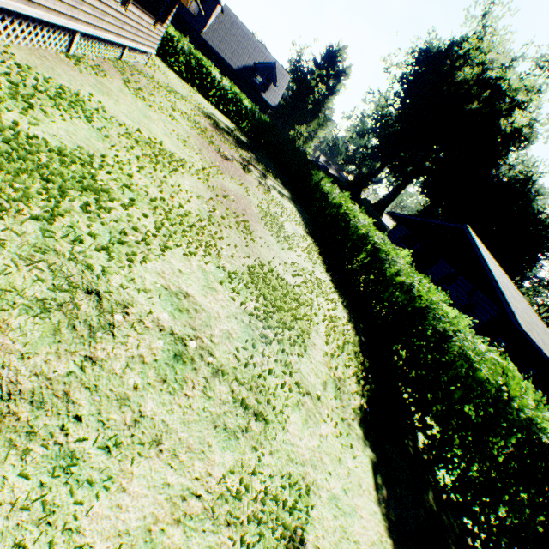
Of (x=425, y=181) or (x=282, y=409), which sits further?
(x=425, y=181)

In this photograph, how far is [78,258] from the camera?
11.3 feet

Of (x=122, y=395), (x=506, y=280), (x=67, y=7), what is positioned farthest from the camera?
(x=506, y=280)

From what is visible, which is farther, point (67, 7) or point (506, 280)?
point (506, 280)

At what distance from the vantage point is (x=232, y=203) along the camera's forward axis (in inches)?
343

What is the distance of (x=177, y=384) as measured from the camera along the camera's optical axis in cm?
360

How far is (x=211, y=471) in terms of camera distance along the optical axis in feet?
11.5

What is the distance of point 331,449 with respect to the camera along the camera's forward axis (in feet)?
16.5

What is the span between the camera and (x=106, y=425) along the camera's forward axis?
3.00m

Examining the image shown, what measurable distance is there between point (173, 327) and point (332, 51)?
75742 mm

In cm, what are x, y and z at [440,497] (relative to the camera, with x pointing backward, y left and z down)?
(-669, -404, 542)

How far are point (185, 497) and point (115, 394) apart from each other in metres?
1.41

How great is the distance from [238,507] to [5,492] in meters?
2.38

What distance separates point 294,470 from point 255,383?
4.80 feet

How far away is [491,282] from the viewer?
46.8 ft

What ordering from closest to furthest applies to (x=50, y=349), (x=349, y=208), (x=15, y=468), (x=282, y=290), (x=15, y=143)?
(x=15, y=468) → (x=50, y=349) → (x=15, y=143) → (x=282, y=290) → (x=349, y=208)

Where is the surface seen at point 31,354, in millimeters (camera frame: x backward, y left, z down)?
(-2799, 2480, 818)

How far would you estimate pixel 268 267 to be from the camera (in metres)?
6.95

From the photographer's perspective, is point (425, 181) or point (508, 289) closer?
point (508, 289)

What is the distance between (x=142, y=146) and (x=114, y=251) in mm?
4727

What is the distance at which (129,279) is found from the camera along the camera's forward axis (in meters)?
3.77

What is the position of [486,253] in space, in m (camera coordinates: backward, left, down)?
(-16.84, -13.03, -1.29)

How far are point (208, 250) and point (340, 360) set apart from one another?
413cm
